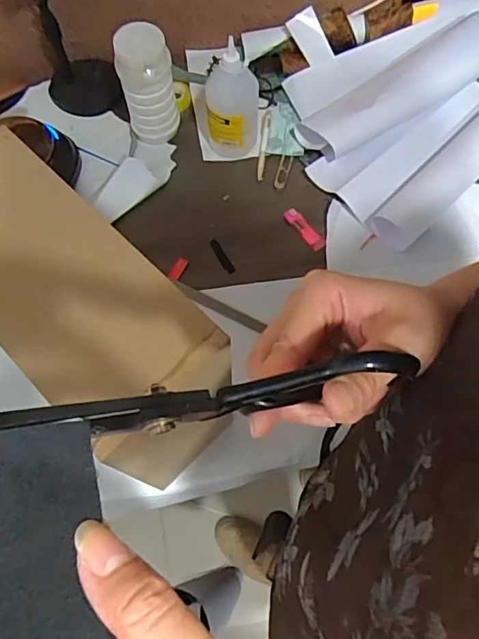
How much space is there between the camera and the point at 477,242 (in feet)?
2.602

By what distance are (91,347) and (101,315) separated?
26 mm

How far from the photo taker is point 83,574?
0.159 meters

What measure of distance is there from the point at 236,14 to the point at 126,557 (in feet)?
3.088

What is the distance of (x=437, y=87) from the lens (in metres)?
0.843

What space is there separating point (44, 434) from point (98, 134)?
79.3cm

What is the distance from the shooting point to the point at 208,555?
1269 mm

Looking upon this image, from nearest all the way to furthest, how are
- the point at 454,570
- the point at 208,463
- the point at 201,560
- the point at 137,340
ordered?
the point at 454,570 → the point at 137,340 → the point at 208,463 → the point at 201,560

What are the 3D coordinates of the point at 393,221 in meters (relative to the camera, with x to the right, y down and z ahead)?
(0.219, -0.140, 0.761)

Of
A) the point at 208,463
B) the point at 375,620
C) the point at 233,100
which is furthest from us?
the point at 233,100

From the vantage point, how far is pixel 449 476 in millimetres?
229

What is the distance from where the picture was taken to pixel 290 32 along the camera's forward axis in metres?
0.867

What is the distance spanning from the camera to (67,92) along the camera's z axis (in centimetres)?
90.1

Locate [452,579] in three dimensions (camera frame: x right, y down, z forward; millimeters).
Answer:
(77, 94, 198)

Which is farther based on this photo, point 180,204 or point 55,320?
point 180,204

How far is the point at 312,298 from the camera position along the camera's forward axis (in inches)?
10.72

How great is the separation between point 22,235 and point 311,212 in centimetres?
49.1

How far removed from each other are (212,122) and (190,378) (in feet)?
1.700

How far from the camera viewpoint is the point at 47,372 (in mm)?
377

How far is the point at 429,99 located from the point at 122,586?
2.889 ft

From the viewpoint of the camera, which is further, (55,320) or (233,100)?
(233,100)

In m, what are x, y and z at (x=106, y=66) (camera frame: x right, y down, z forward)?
(-0.227, -0.432, 0.883)

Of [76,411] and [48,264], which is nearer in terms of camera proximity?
[76,411]
